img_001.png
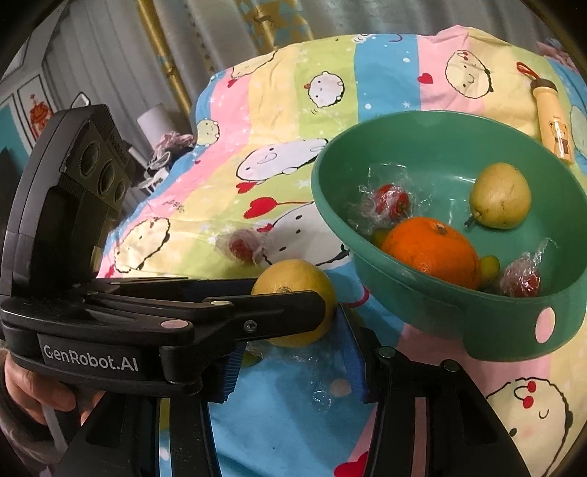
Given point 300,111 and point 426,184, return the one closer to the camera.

Point 426,184.

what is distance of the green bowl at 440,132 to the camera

16.4 cm.

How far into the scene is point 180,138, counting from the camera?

66.8 cm.

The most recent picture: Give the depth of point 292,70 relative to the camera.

35.7 cm.

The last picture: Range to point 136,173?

106.4 cm.

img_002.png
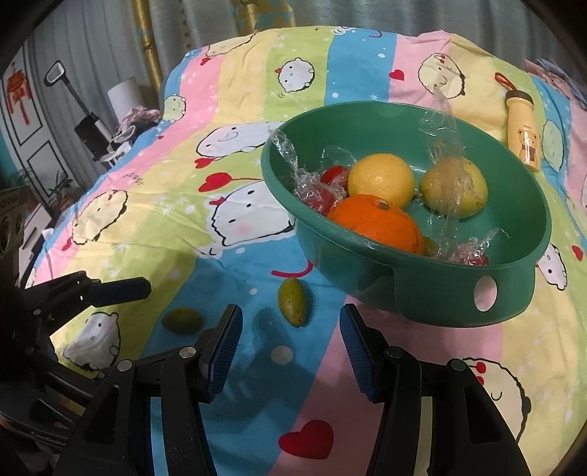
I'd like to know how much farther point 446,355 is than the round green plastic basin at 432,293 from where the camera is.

4.0 cm.

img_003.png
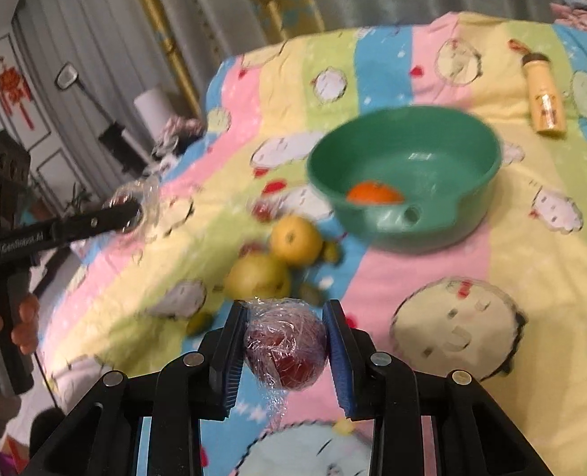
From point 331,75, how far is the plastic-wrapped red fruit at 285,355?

58.0 cm.

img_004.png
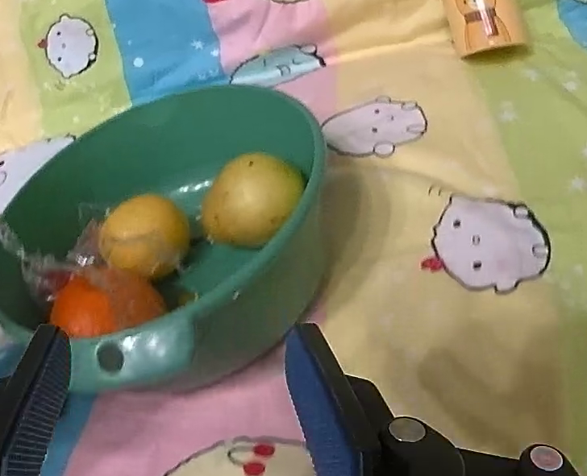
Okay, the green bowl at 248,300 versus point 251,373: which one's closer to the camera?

The green bowl at 248,300.

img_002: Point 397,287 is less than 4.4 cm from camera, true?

No.

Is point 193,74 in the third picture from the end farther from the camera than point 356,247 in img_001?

Yes.

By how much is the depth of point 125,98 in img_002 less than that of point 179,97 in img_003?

51.9 cm.

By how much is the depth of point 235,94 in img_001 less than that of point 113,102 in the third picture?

84.9 cm.

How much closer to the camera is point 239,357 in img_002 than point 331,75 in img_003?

38.7 cm.

